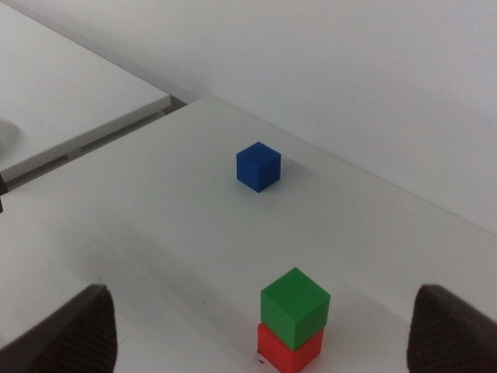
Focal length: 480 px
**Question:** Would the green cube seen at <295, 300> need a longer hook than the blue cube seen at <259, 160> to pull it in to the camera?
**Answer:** no

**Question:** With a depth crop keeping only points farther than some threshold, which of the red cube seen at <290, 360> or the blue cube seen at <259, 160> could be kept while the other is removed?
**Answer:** the blue cube

